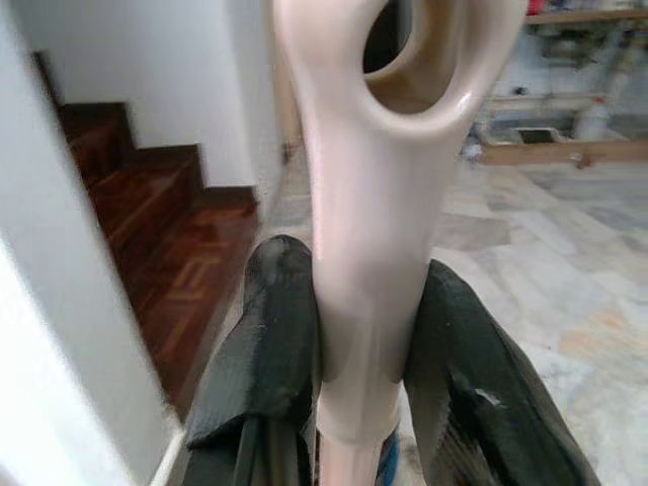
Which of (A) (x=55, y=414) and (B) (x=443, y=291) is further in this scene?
(A) (x=55, y=414)

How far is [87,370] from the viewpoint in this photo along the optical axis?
59.5cm

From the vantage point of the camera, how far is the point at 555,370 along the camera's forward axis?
100.4cm

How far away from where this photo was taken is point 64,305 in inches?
21.75

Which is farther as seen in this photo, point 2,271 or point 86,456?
point 86,456

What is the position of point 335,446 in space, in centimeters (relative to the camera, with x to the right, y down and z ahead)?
(0.2, 5.4, 10.7)

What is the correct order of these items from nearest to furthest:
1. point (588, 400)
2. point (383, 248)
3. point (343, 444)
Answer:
point (383, 248), point (343, 444), point (588, 400)

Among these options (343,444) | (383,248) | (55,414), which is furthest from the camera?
(55,414)

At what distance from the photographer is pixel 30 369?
1.807 feet

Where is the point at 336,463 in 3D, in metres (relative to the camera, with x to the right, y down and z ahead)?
(0.002, 0.062, 0.114)

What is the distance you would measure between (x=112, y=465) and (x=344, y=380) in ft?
2.511

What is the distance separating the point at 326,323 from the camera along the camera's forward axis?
75 millimetres

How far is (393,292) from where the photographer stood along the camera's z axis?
0.070m

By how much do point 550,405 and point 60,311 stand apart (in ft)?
2.028

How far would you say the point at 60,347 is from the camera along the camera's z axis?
544 mm

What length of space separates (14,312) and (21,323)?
0.019 meters

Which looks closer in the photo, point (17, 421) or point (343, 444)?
point (343, 444)

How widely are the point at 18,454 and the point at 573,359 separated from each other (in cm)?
117.5

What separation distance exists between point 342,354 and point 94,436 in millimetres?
718

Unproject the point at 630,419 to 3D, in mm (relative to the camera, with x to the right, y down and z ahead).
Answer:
(648, 386, 884)

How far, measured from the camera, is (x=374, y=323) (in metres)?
0.073

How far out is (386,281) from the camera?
0.068 metres

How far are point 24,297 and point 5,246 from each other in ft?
0.218
